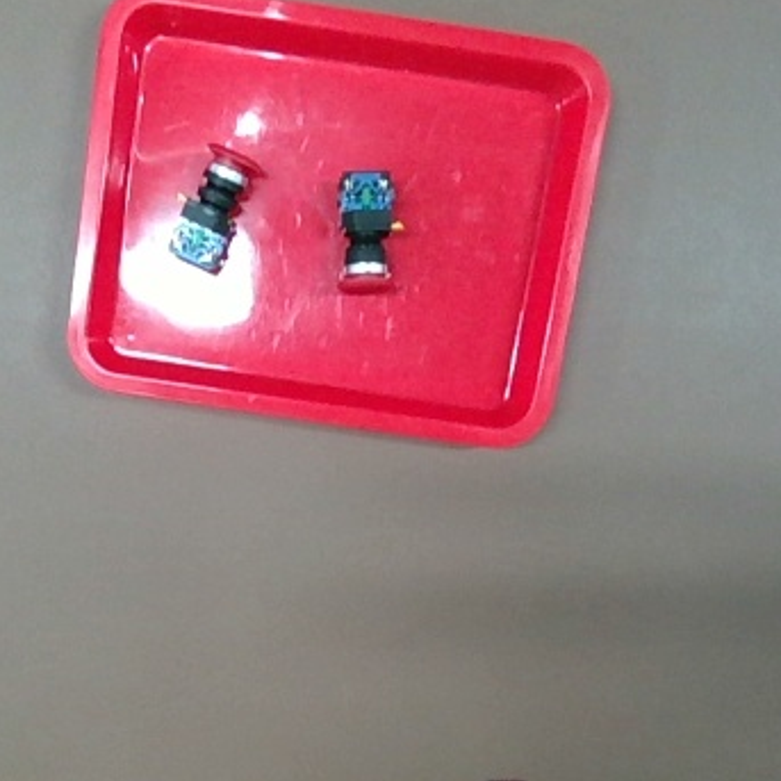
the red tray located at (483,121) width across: 33 cm
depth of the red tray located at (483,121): 60 cm
